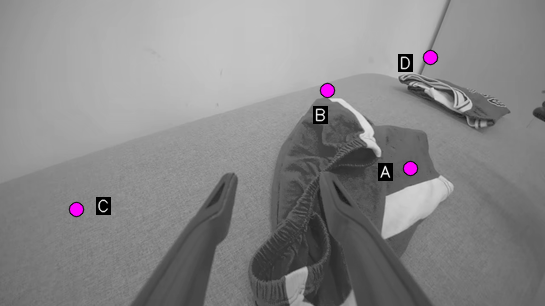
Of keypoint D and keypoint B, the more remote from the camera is keypoint D.
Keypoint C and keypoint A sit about 0.36 m from each other.
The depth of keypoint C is 0.22 m.
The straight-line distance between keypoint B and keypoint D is 1.10 m.
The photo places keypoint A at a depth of 0.21 m.
